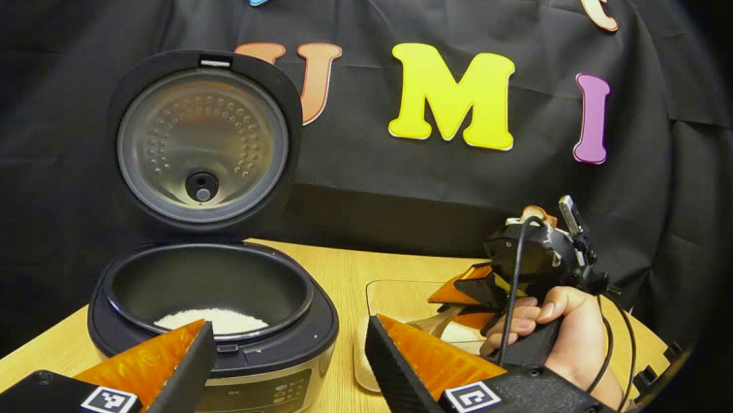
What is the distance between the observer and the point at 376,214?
759 mm

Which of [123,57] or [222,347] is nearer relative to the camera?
[222,347]

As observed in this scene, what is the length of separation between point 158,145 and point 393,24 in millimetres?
674

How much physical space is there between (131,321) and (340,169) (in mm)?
622

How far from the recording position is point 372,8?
0.653 metres

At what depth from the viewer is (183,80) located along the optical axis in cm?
22.2

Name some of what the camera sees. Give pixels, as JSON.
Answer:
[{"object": "open rice cooker", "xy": [214, 318]}]

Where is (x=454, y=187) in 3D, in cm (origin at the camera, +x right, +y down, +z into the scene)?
(21.8, -5.0, 73.2)

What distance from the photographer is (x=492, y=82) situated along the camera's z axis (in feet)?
2.142

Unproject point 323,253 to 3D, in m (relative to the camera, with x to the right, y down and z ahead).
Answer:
(-0.099, 0.128, 0.724)

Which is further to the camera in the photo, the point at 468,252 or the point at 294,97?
the point at 468,252

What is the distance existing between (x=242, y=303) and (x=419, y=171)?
0.550 meters

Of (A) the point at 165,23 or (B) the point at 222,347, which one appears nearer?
(B) the point at 222,347

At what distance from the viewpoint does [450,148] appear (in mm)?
710

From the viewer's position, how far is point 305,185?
73.6 cm

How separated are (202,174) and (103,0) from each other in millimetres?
826

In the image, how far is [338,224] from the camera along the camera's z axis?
76.9 centimetres

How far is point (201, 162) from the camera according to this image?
0.279 m
